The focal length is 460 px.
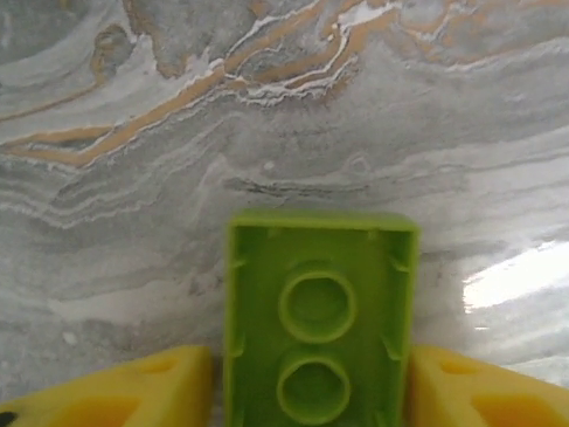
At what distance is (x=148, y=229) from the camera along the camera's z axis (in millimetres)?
89

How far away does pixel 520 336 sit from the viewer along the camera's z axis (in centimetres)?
9.4

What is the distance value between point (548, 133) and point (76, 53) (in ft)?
0.293

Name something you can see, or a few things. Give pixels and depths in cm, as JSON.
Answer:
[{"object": "lime lego", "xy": [317, 302], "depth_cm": 8.6}, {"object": "tabletop", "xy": [270, 56], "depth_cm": 8.3}]

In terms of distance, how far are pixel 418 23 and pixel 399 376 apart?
0.208ft

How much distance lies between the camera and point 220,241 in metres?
0.090

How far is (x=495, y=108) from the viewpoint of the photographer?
8.4cm

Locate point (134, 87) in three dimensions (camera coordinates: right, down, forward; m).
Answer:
(-0.027, -0.023, 0.084)

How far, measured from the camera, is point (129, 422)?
63 millimetres

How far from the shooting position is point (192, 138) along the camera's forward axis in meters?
0.086

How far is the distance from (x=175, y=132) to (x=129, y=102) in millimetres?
10

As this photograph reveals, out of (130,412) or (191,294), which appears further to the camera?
(191,294)

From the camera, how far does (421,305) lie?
92mm

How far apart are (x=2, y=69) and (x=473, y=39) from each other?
0.086 metres

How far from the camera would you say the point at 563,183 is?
0.087 meters

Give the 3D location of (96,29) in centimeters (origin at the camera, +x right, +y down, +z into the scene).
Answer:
(-3.4, -3.3, 8.2)

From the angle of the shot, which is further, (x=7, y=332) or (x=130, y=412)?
(x=7, y=332)
